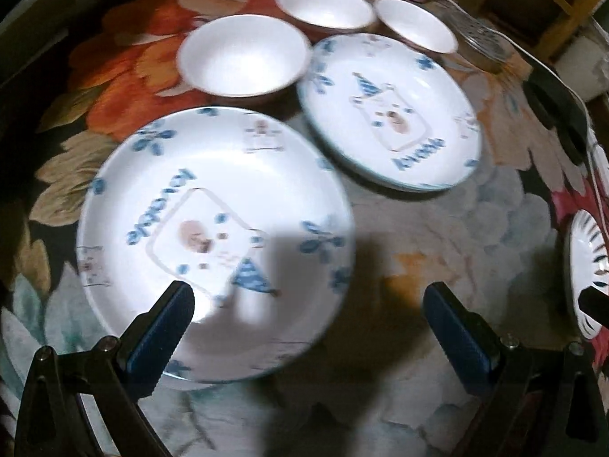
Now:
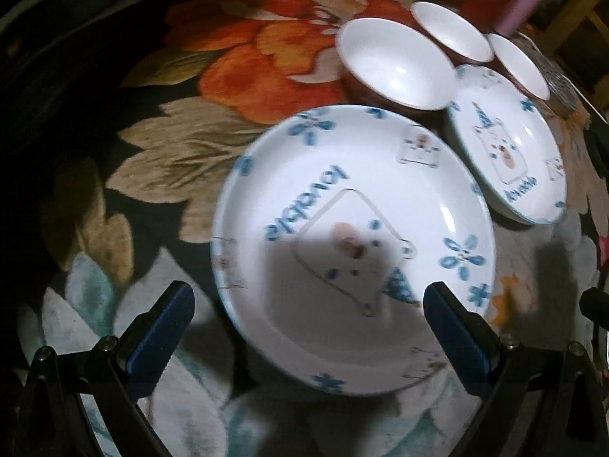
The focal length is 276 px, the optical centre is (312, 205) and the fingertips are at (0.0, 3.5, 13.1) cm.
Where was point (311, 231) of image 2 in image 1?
[163, 232]
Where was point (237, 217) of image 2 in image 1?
[99, 228]
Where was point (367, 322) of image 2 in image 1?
[219, 312]
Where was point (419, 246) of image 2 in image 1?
[273, 233]
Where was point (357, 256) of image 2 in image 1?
[204, 250]
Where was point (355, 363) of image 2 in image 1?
[209, 353]
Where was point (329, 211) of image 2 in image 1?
[178, 212]
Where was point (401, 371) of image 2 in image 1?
[249, 361]
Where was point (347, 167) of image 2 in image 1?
[194, 168]
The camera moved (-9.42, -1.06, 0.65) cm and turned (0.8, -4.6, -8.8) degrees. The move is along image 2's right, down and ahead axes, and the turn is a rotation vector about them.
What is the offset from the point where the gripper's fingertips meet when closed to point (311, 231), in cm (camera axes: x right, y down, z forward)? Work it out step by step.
Match in image 1: (163, 232)
Lens distortion: too large to triangulate
Depth by eye ≈ 17.9 cm
Right of the camera = (x − centre x) × depth / focal length = (311 − 312) × 17.9 / 276 = -0.1 cm
Down from the camera = (y − centre y) × depth / focal length = (231 − 205) × 17.9 / 276 = 1.7 cm
From the fingertips = (right, down, depth) − fingertips = (-0.1, 1.7, 17.9) − (0.0, 3.5, 13.1) = (-0.1, -1.8, 4.8) cm
Is that point where the fingertips would close? no
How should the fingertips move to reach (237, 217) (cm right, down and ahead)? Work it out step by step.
Match in image 1: (99, 228)
Lens distortion: too large to triangulate
Depth by eye ≈ 15.7 cm
Right of the camera = (x − centre x) × depth / focal length = (237 − 312) × 15.7 / 276 = -4.3 cm
Down from the camera = (y − centre y) × depth / focal length = (217 − 205) × 15.7 / 276 = 0.7 cm
From the fingertips = (right, down, depth) − fingertips = (-4.3, 0.7, 15.7) − (0.0, 3.5, 13.1) = (-4.3, -2.8, 2.6) cm
Is that point where the fingertips would close? no
